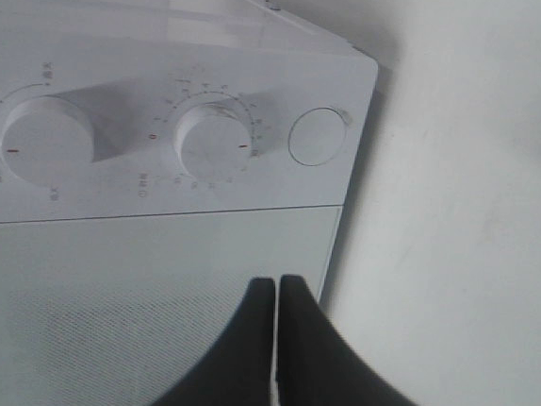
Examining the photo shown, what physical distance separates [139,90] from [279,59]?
70 mm

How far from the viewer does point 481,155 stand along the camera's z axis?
0.210 meters

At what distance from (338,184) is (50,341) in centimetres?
19.1

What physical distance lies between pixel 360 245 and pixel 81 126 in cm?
18.6

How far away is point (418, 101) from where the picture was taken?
0.249 meters

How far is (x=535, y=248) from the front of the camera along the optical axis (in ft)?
0.607

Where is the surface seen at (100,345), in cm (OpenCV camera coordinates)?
(-10.3, 8.6, 29.1)

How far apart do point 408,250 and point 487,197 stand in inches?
2.53

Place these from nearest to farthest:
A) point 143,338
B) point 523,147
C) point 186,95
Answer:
point 523,147 → point 186,95 → point 143,338

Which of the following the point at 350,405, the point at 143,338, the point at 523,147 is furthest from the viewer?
the point at 143,338

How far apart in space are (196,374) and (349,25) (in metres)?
0.289

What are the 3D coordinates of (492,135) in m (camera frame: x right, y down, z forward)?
(0.096, -0.029, 0.203)

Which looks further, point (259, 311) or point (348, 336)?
point (348, 336)

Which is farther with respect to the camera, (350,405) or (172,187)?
(172,187)

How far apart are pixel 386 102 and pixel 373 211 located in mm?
67

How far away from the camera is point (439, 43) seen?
23.4 centimetres

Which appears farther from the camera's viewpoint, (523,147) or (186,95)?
(186,95)

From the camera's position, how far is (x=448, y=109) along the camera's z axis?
0.229m

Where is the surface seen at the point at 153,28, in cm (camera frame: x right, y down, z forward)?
(-5.7, -8.5, 23.0)

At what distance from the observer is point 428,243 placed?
24.6 cm

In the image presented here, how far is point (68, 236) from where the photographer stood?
9.73 inches

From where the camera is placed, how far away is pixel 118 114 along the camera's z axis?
0.222m

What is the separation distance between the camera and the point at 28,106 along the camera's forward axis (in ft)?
0.659
